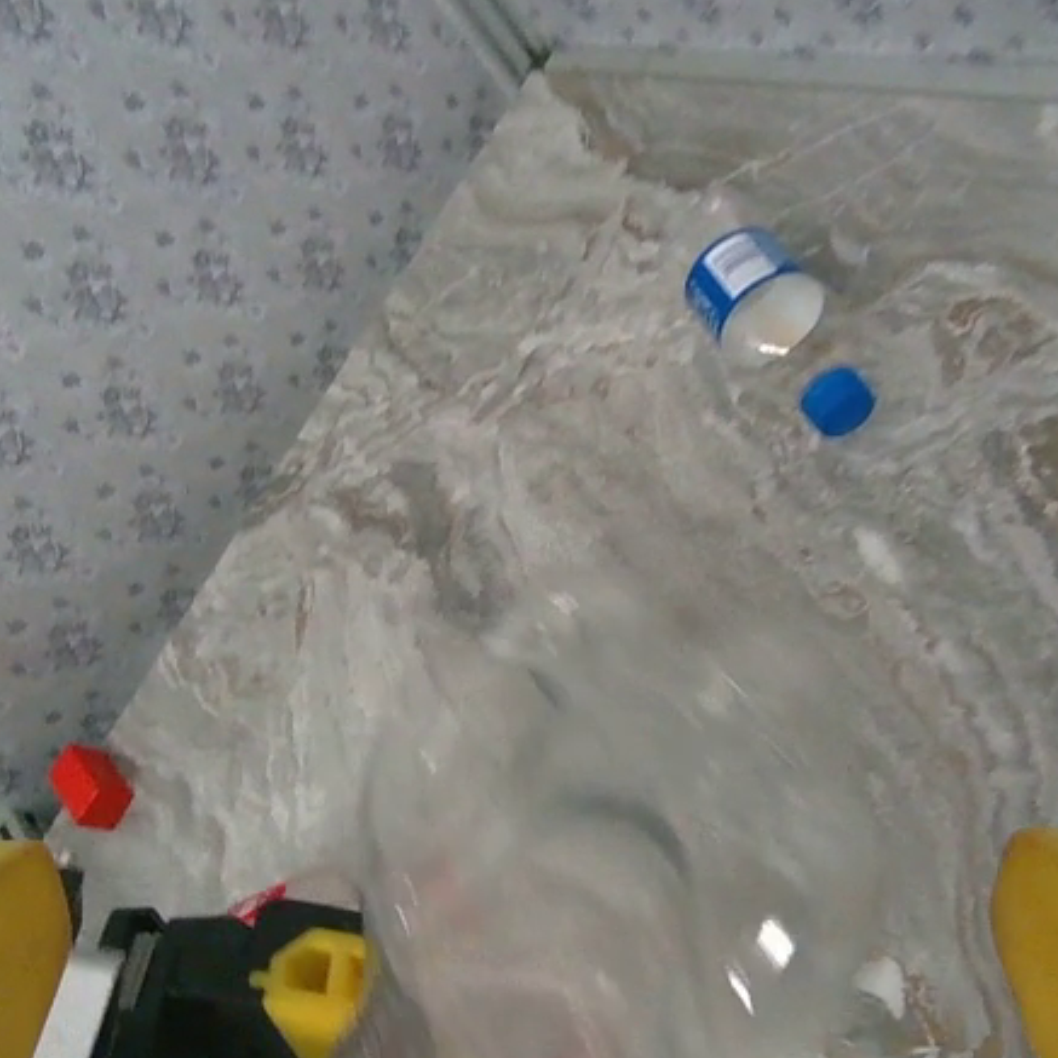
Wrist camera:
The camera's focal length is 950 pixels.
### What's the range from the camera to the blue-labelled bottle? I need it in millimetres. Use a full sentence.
Measured from the camera, the blue-labelled bottle is 459 millimetres away.

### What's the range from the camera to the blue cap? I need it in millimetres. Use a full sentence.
Measured from the camera, the blue cap is 435 millimetres away.

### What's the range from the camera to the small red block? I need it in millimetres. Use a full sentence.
Measured from the camera, the small red block is 637 millimetres away.

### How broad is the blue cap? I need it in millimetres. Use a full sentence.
The blue cap has a width of 31 millimetres.

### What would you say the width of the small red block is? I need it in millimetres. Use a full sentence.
In reality, the small red block is 45 millimetres wide.

